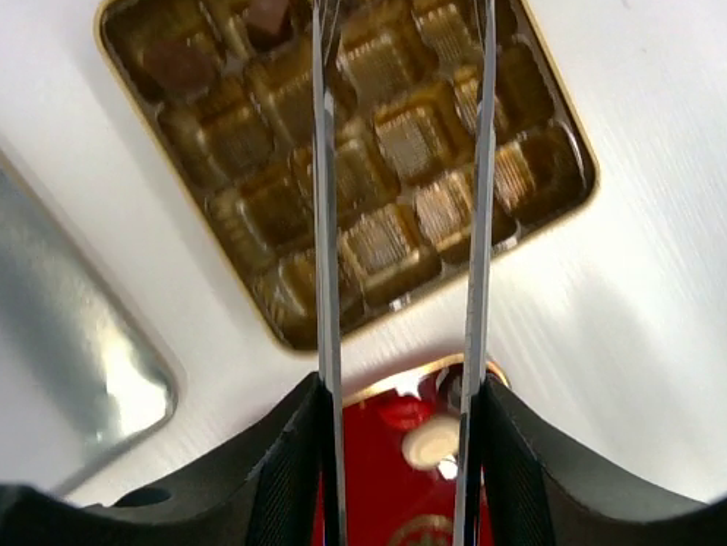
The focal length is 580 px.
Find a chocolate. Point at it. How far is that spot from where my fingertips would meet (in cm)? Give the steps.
Where the fingertips would meet: at (400, 388), depth: about 14.9 cm
Chocolate: at (268, 18), depth: about 26.4 cm
Ahead = object depth - fingertip depth = 26.4 - 14.9 = 11.5 cm
Right of the fingertips: about -6.4 cm
Down from the fingertips: about -15.7 cm
Total distance = sqrt(ahead^2 + right^2 + down^2) = sqrt(11.5^2 + (-6.4)^2 + (-15.7)^2) = 20.5 cm
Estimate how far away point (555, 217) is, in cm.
28.5
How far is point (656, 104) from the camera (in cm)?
33.8
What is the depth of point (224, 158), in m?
0.299
